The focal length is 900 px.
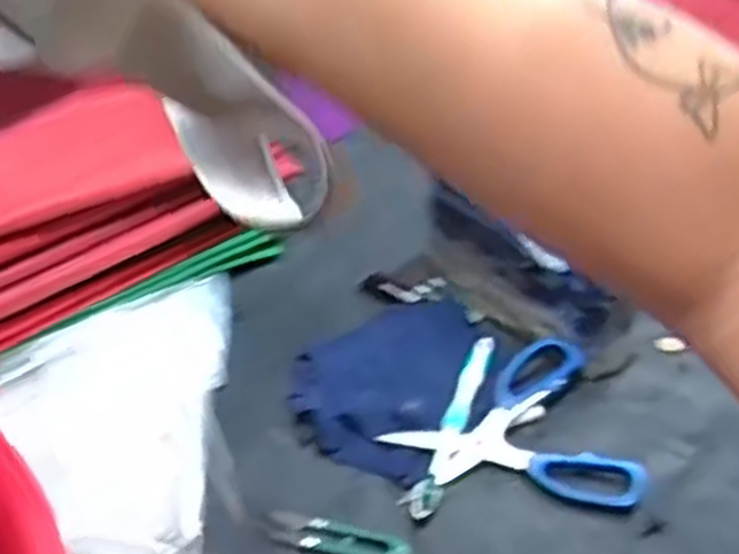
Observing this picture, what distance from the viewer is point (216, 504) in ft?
1.93

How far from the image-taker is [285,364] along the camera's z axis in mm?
700

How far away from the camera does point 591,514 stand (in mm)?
588

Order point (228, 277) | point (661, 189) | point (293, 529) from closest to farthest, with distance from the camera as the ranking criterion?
point (661, 189)
point (293, 529)
point (228, 277)

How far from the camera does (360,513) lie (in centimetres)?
59.5

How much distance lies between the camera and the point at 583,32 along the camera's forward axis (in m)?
0.25

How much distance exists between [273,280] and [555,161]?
1.764ft

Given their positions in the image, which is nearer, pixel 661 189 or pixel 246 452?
pixel 661 189

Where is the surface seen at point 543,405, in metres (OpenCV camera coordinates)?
(0.126, 0.094, 0.648)

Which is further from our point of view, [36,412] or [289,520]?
[36,412]

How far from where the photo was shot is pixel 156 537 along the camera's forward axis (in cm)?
57.6

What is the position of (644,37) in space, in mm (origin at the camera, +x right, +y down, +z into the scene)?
(75, -65, 248)

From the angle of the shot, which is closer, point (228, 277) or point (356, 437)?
point (356, 437)

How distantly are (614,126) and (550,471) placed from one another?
396 millimetres

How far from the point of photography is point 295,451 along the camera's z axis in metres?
0.62

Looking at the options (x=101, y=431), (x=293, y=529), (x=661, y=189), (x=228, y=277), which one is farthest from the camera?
(x=228, y=277)

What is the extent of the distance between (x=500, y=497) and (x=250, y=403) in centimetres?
19.5

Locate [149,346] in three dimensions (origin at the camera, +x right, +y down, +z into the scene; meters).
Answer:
(-0.171, 0.055, 0.697)

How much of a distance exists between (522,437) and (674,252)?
40.3cm

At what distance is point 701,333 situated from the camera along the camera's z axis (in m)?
0.27

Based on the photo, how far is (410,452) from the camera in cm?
62.7

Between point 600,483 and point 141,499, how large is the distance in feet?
1.02

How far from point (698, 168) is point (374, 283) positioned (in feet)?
1.74
